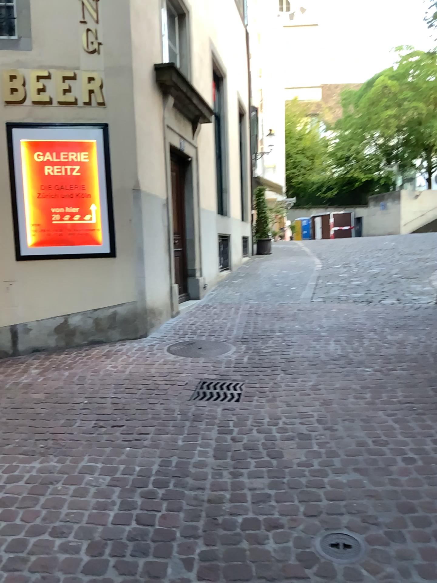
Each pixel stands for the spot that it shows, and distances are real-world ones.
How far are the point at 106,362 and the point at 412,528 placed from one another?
337cm

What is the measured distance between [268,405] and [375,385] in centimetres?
89

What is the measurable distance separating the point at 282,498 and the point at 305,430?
2.58 feet

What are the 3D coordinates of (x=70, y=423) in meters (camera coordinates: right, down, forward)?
(-0.98, 0.92, 3.24)

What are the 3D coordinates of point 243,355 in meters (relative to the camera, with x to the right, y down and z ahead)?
(0.26, 0.70, 4.84)

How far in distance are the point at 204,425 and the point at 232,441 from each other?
30 centimetres

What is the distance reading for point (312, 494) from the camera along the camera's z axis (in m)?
2.33

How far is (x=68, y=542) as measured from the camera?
2.01 metres

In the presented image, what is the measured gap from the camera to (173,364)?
184 inches

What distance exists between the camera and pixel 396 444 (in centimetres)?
278

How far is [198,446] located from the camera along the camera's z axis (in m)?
2.89

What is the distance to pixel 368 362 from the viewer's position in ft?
14.1

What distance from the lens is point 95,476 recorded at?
254 cm

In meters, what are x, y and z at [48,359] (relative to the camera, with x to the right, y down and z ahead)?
(-1.74, 0.77, 4.98)

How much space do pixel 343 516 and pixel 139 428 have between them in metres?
1.48

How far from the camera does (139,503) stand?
229 centimetres

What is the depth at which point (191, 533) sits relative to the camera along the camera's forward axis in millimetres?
2082
